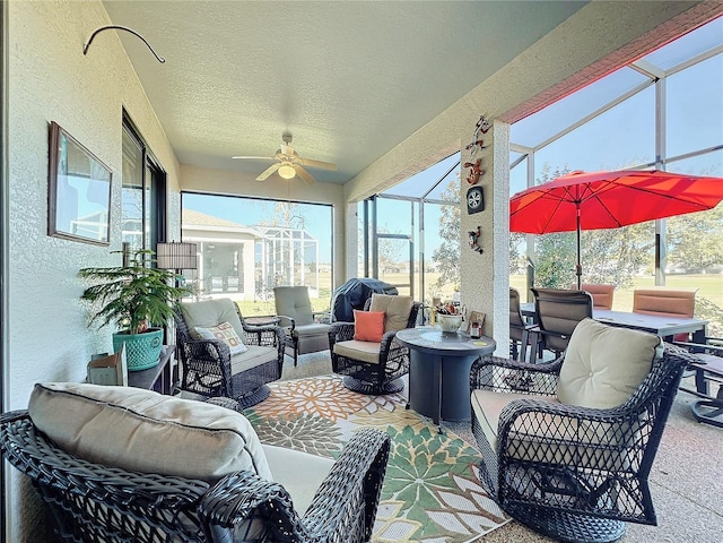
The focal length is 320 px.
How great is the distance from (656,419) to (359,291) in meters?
3.54

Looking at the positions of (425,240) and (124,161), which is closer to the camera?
(124,161)

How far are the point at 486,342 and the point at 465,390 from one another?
0.42m

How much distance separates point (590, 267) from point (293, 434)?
4948 millimetres

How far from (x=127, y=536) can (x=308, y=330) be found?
3.66 meters

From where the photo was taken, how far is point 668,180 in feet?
9.11

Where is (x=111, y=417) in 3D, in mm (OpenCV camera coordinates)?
(-569, 333, 718)

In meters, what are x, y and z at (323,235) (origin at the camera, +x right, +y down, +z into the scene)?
(-0.76, -0.71, 6.34)

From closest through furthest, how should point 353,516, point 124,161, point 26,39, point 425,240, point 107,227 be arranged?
point 353,516 < point 26,39 < point 107,227 < point 124,161 < point 425,240

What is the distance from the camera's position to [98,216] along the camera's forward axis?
6.13 feet

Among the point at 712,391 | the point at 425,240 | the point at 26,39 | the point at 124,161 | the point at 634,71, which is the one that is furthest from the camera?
the point at 425,240

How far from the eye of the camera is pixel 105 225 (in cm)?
198

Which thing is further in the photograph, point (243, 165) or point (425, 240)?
point (425, 240)

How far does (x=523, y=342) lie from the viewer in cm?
365

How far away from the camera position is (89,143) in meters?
1.80

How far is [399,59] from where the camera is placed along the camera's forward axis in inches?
101

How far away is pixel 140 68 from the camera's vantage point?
8.69 ft

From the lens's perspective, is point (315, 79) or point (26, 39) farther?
point (315, 79)

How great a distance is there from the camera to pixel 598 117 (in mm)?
4645

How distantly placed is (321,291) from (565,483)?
5.14 meters

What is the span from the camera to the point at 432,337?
106 inches

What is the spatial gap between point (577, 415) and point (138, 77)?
3.98 metres

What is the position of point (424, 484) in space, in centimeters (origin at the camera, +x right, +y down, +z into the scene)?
(37, 125, 186)
